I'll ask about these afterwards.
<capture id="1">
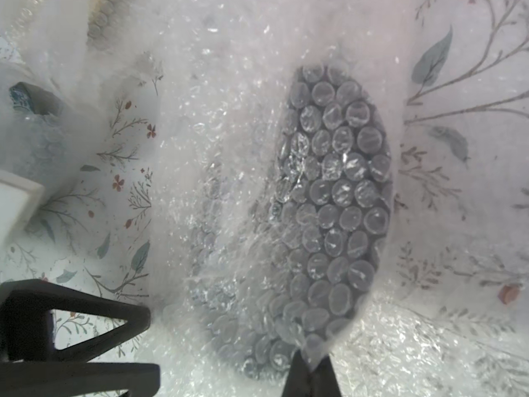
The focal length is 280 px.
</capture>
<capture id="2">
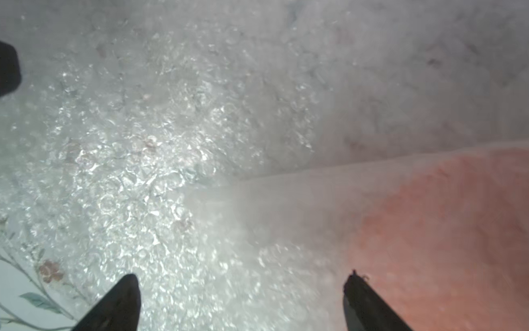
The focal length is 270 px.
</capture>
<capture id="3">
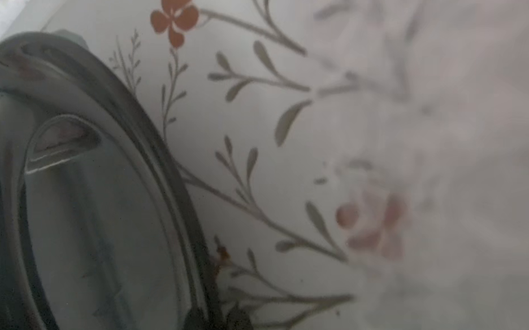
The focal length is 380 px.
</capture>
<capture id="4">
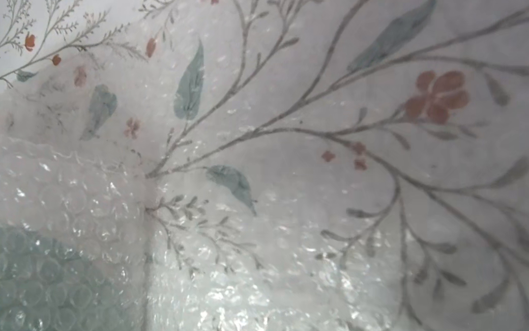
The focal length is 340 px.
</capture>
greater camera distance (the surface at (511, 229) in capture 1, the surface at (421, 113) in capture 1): The surface at (421, 113) in capture 1.
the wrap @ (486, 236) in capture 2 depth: 19 centimetres.
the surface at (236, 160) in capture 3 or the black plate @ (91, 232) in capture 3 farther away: The black plate @ (91, 232) in capture 3.
